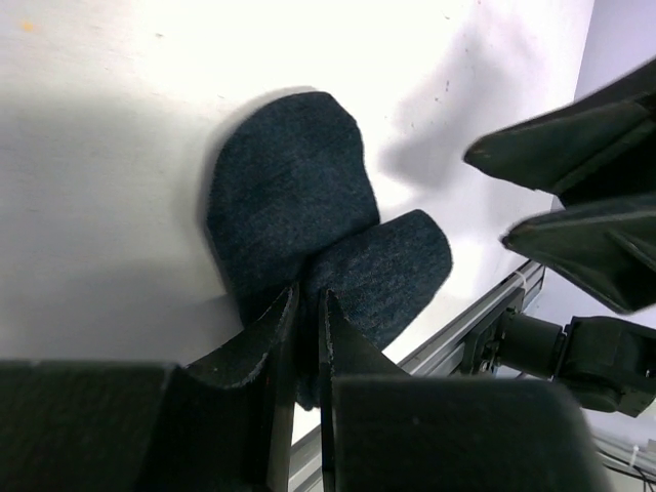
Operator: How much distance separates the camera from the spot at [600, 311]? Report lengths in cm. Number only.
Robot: 64.9
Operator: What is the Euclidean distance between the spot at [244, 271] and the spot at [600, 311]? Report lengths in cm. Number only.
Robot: 70.5
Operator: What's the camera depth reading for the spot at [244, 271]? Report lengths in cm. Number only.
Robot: 13.7
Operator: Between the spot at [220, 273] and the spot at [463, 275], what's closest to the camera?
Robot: spot at [220, 273]
